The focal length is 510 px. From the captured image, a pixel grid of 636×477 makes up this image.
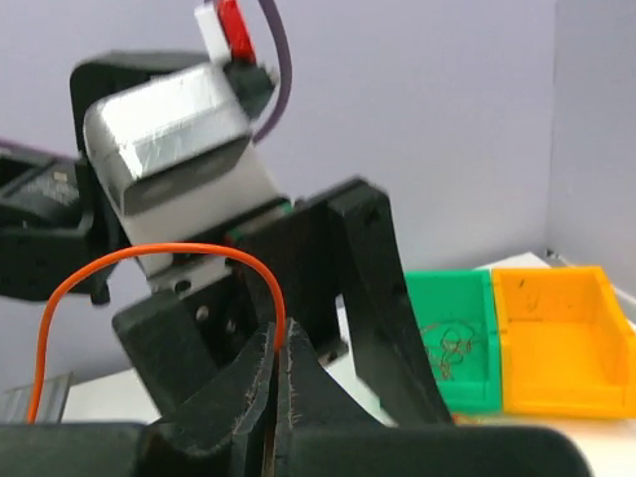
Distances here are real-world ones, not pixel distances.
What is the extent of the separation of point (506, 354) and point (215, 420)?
47.5cm

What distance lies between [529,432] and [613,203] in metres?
0.73

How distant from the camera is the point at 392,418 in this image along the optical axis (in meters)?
0.22

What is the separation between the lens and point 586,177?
0.70 m

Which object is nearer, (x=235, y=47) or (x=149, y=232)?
(x=235, y=47)

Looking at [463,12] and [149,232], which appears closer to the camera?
[149,232]

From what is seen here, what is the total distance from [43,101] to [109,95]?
41.2cm

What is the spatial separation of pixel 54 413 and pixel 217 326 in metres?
0.56

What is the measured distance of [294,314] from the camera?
0.687ft

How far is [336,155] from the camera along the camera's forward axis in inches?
26.60

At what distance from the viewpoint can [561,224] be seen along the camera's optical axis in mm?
775

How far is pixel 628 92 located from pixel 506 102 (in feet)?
0.48

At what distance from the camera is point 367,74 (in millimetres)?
645

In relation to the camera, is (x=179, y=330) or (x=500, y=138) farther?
(x=500, y=138)

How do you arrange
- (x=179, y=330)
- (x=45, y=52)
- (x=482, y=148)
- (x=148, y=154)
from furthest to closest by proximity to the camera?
(x=482, y=148) → (x=45, y=52) → (x=179, y=330) → (x=148, y=154)

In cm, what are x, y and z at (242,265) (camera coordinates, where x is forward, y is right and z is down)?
(18.4, -2.8, 1.0)

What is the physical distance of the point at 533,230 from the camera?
80.5 centimetres

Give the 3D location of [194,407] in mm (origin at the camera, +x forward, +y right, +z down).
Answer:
(83, -21, 28)

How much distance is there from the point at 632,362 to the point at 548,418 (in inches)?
3.73

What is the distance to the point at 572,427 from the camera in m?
0.49

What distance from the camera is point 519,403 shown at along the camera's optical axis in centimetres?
48.5

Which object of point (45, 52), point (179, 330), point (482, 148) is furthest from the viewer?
point (482, 148)

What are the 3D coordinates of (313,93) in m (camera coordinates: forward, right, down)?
(0.637, -0.006, -0.177)
